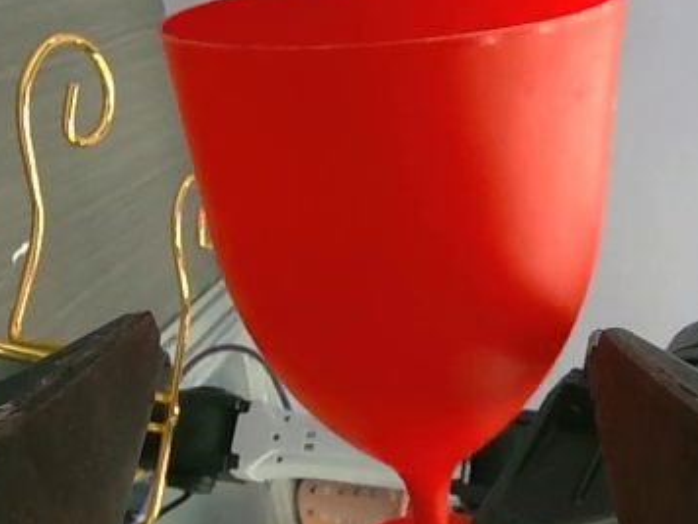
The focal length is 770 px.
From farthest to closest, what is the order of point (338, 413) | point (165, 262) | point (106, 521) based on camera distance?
point (165, 262) → point (338, 413) → point (106, 521)

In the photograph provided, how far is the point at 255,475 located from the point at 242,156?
572mm

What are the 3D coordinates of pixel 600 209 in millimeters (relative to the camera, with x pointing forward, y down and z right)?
(140, -10, 47)

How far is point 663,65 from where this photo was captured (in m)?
0.74

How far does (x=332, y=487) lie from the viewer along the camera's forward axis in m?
1.11

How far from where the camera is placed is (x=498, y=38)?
4.07 inches

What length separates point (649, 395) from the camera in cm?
11.2

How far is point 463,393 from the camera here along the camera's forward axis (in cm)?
14.0

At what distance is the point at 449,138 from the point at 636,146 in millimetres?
733

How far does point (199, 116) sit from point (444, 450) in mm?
82

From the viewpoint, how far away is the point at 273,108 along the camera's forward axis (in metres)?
0.11

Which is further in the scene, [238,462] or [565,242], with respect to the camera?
[238,462]

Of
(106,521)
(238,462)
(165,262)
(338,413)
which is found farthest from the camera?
(165,262)

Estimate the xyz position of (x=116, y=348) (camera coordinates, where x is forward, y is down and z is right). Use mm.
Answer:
(124, 14, -37)

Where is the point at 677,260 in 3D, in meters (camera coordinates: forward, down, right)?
(0.815, -0.002, 0.356)

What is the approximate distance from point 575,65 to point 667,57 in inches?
27.68

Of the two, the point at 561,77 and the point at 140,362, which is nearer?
the point at 561,77

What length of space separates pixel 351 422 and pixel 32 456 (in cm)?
6.8

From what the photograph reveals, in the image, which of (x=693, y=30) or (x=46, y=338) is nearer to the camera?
(x=46, y=338)

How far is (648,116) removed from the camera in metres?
0.76

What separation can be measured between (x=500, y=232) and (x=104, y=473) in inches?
2.83

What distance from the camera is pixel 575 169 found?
0.407 feet

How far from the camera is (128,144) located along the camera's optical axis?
2.493 ft
